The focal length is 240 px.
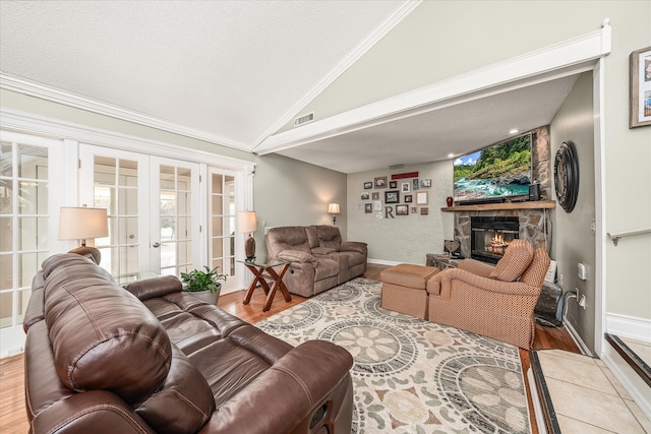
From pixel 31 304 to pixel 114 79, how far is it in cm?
228

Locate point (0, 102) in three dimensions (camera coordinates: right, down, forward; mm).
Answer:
(-2737, -968, 2043)

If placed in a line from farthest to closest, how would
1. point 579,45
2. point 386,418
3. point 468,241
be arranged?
1. point 468,241
2. point 579,45
3. point 386,418

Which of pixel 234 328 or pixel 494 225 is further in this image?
pixel 494 225

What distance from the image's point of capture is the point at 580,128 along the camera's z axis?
7.19 ft

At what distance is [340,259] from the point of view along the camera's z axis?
402 cm

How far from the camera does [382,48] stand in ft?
9.17

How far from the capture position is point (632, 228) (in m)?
1.66

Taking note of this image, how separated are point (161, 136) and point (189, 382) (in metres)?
3.16

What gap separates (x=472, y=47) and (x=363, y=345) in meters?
2.90

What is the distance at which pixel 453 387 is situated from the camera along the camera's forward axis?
166 centimetres

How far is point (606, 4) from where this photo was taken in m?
1.74

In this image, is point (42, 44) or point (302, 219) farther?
point (302, 219)

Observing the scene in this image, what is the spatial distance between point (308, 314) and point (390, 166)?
3.88 meters

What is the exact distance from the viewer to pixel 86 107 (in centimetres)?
243

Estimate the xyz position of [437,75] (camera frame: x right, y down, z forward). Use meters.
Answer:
(1.12, -1.40, 2.41)

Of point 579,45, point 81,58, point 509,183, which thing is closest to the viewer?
point 579,45

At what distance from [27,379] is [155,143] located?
295 cm

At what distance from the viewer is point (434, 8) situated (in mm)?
2447

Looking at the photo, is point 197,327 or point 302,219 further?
point 302,219

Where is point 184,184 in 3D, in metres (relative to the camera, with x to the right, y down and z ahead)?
(-1.90, -0.44, 3.27)

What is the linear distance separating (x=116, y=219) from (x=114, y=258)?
1.44 feet

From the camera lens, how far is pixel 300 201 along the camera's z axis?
16.6ft
